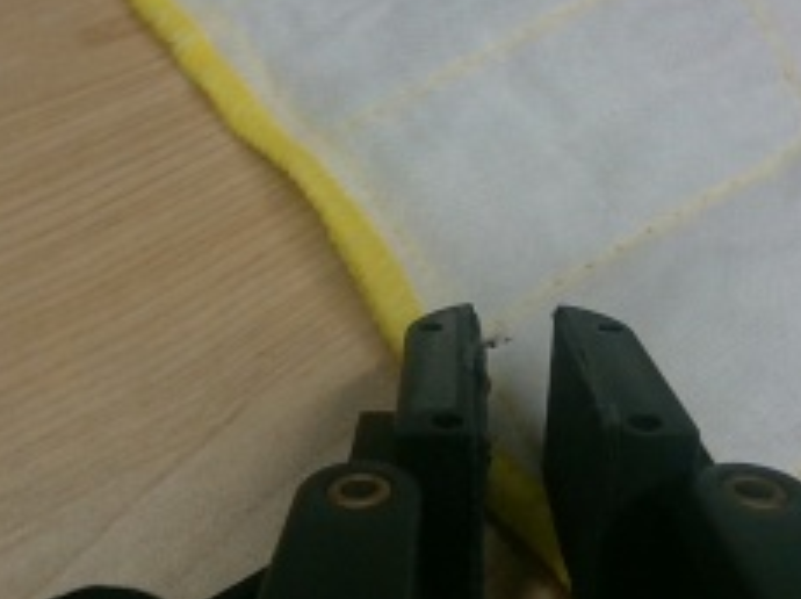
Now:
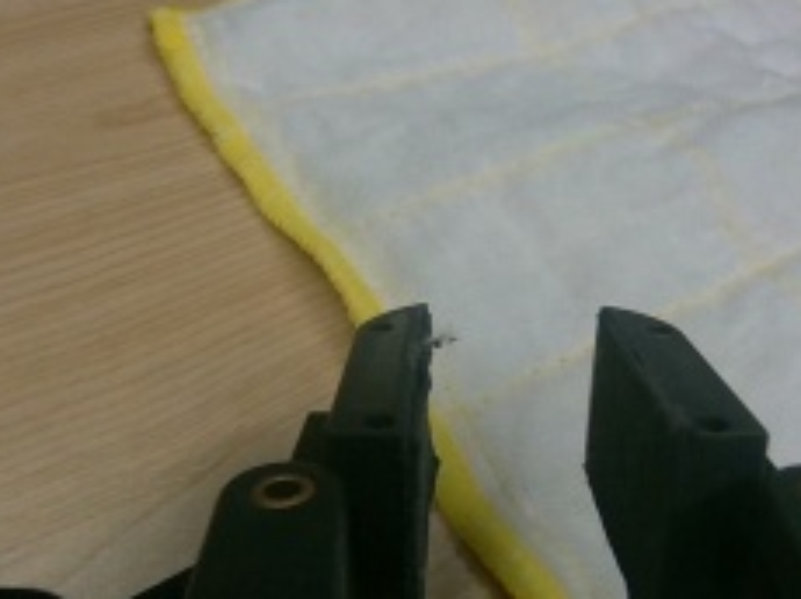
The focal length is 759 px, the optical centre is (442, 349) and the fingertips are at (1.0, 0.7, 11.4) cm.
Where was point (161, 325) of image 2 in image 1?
[161, 263]
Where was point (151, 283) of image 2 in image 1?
[144, 217]
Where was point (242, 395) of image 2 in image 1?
[256, 334]
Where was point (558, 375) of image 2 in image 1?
[584, 285]
